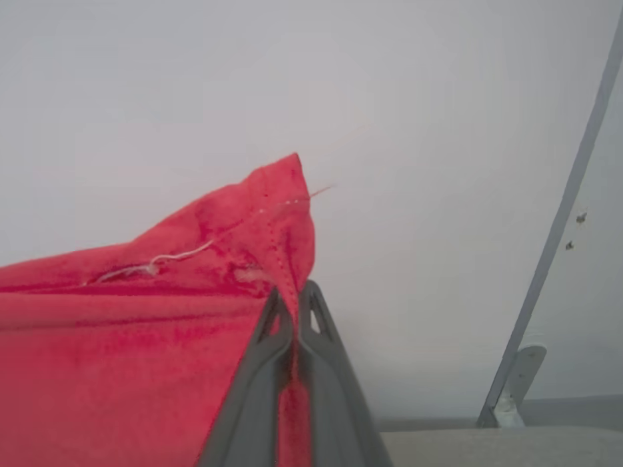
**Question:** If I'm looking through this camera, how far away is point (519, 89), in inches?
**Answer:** Close to 11.0 in.

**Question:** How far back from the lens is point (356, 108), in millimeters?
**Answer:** Roughly 278 mm from the viewpoint.

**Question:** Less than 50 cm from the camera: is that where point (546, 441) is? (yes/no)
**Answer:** yes

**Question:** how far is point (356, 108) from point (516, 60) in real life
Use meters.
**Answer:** About 0.128 m apart.

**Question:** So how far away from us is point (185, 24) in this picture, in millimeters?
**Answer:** Approximately 247 mm.

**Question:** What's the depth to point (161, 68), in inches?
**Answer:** It's about 9.8 in away.

